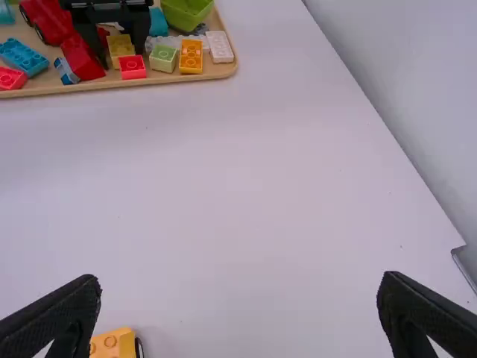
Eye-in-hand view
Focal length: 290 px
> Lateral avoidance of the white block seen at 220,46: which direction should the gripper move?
right
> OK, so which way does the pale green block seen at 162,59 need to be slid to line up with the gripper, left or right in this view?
right
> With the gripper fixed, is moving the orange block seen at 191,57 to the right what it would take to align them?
Yes.
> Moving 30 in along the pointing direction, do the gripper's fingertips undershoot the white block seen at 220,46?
No.
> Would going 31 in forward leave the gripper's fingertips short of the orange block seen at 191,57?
No.
